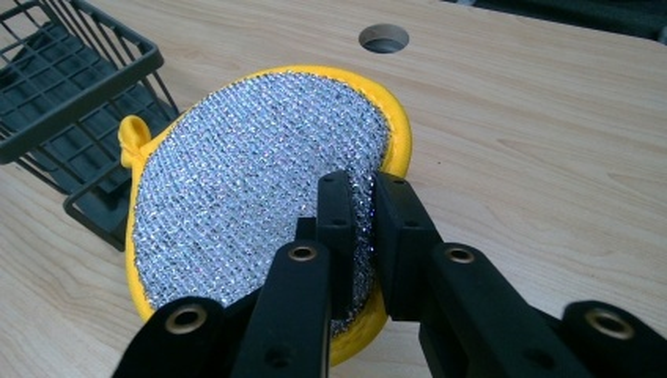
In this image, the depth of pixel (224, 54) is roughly 13 inches.
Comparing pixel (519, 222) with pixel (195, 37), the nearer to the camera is pixel (519, 222).
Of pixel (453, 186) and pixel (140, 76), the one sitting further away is pixel (453, 186).
